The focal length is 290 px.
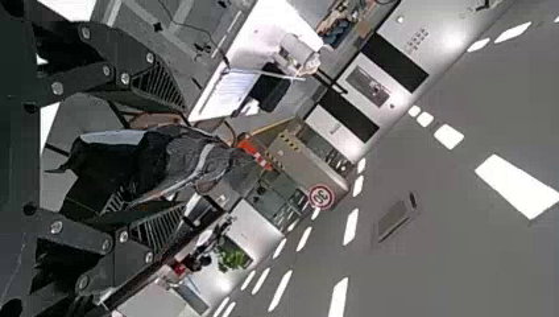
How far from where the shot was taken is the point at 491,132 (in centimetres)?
356.5

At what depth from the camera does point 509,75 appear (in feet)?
14.169

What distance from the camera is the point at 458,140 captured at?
4.166m

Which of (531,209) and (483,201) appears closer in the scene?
(531,209)

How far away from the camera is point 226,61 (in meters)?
1.039

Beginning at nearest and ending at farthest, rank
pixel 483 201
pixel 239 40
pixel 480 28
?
1. pixel 239 40
2. pixel 483 201
3. pixel 480 28

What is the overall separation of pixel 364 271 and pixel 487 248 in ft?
5.738

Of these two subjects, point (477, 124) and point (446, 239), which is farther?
point (477, 124)

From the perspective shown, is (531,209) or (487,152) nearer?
(531,209)

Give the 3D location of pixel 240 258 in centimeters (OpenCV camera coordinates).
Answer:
(-147.8, 378.6, 1067.6)

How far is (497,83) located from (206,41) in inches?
183.56

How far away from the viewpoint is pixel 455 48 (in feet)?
25.140

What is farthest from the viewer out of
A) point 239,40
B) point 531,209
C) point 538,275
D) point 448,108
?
point 448,108

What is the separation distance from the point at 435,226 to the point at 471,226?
0.508m

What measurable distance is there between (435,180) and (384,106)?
501.8cm

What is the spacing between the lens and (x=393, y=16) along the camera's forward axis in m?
7.864

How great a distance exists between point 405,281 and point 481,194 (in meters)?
1.154

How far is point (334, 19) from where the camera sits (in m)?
4.243

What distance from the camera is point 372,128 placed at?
28.561 ft

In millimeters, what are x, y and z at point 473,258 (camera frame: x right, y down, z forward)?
(1580, 824, 2306)

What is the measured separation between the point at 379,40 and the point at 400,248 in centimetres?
661.5

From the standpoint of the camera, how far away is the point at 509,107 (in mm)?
3618

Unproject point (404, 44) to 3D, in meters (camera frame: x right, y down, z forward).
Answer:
(3.468, -3.159, 7.939)
